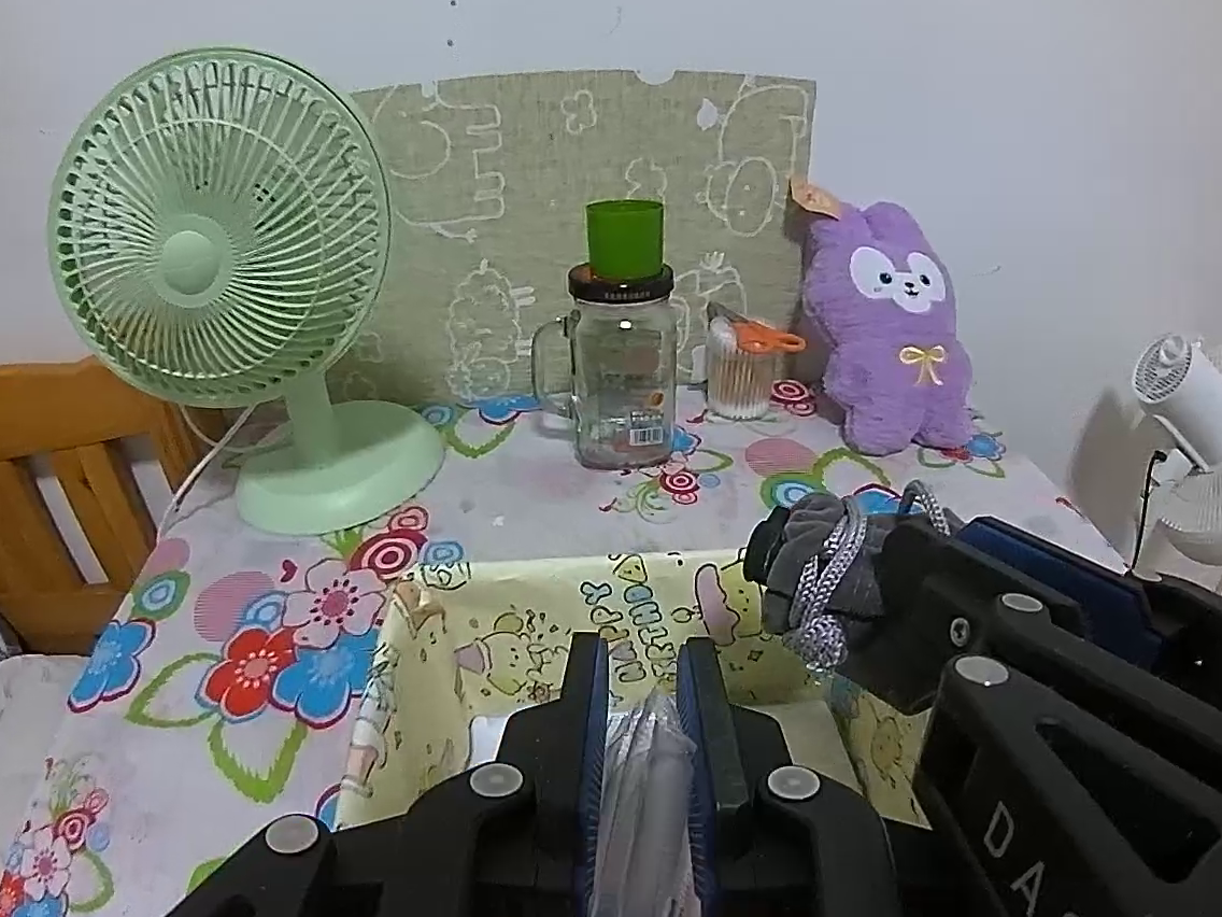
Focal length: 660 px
To slide the green desk fan away from the centre of the photo, which side of it should you push on, right or left?
Answer: Right.
Suppose the image is mirrored so that its top and bottom trade places. Is the purple plush rabbit then on the right or left side?
Answer: Right.
In a camera frame with z pointing forward, is the z-offset from the green desk fan to the purple plush rabbit negative or positive?
Answer: Positive.
If you packed items into a bag while scanning the picture left to right, would the handle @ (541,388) go in after the green desk fan?
Answer: Yes.
If held right in front of the wrist camera, which would block less of the view, the purple plush rabbit or the green plastic cup?
Answer: The green plastic cup.
Which side of the purple plush rabbit needs a block so the handle can't slide sideways into it, left or right, from the camera's view?
Answer: Left.
